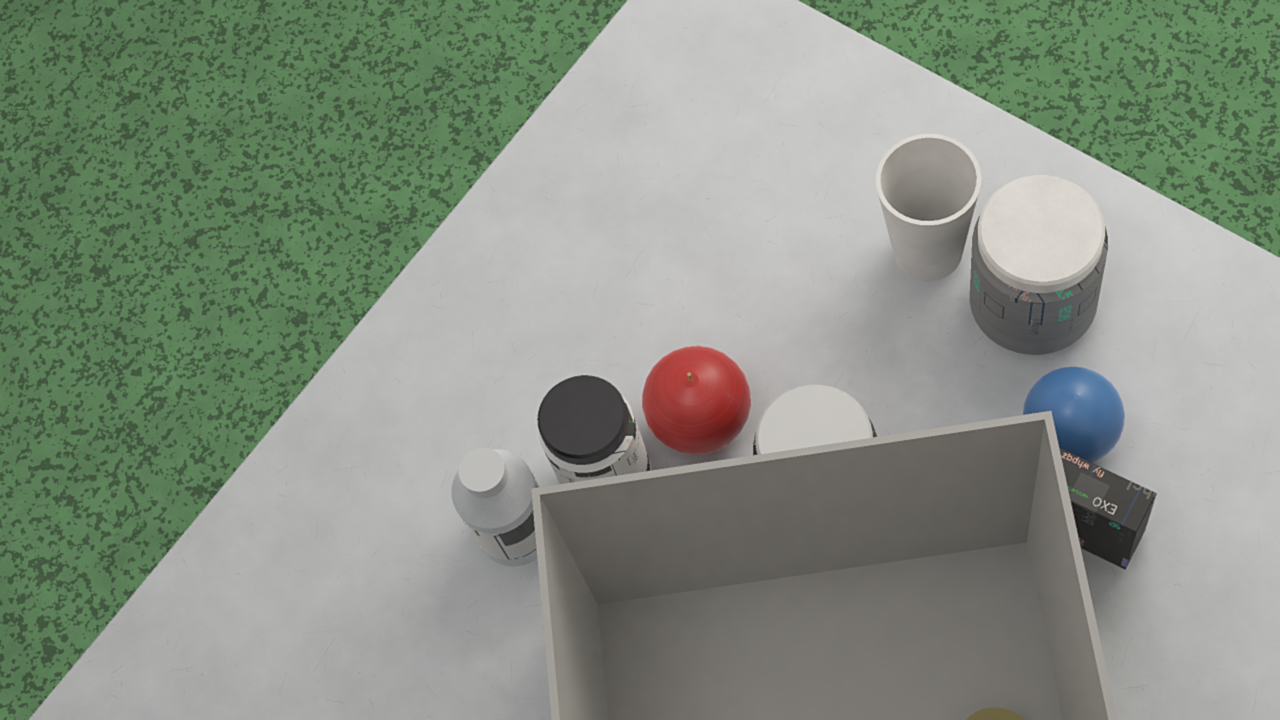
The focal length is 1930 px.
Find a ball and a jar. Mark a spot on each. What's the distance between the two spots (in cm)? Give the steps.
Ball: at (1080, 410), depth: about 125.6 cm
Jar: at (590, 431), depth: about 124.2 cm
Gap in the image plane: about 31.8 cm
Depth gap = 125.6 - 124.2 = 1.4 cm
Straight-line distance = sqrt(gap in the image plane^2 + depth gap^2) = sqrt(31.8^2 + 1.4^2) = 31.8 cm
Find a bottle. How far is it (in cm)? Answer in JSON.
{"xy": [497, 504], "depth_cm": 125.3}
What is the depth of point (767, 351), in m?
1.375
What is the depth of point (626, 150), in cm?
145.9
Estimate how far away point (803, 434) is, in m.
1.217
